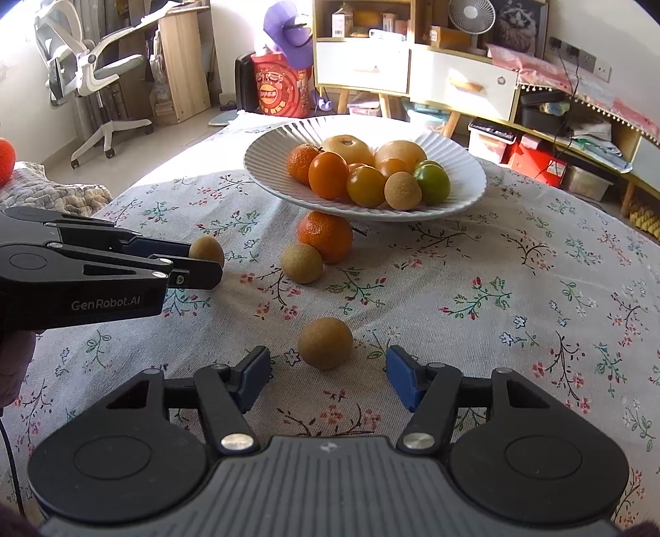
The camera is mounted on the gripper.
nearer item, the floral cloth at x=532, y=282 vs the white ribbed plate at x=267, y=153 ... floral cloth
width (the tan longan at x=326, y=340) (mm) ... 28
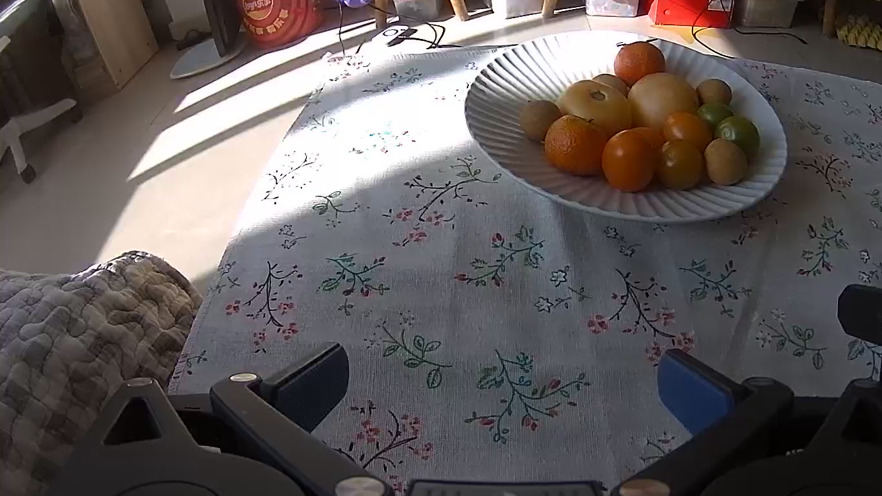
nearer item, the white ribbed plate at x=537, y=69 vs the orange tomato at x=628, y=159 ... orange tomato
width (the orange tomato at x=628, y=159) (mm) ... 29
